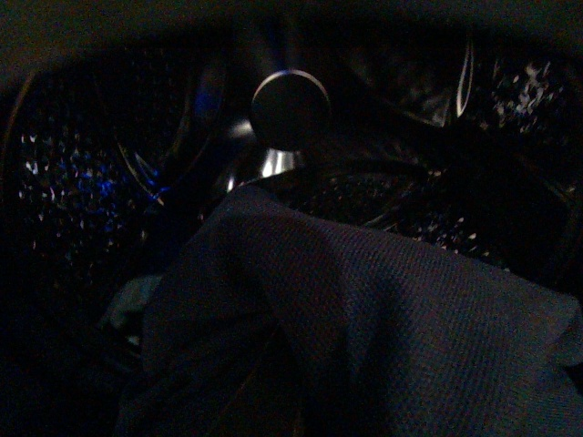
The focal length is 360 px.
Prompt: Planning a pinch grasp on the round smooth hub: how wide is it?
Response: ~10.9 cm

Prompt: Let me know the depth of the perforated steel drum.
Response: ~36.9 cm

